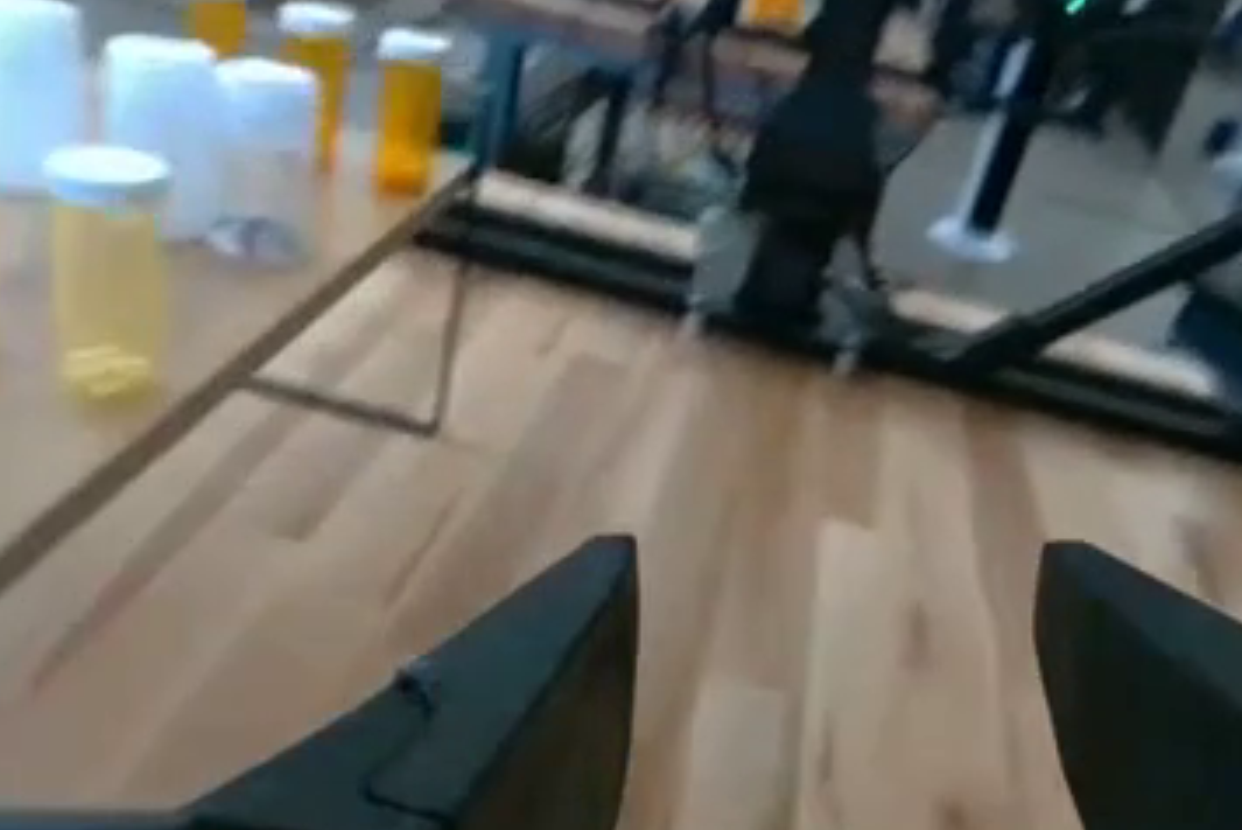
the bottle at x=106, y=180 length:
0.064 metres
the bottle at x=106, y=180 depth:
0.264 metres
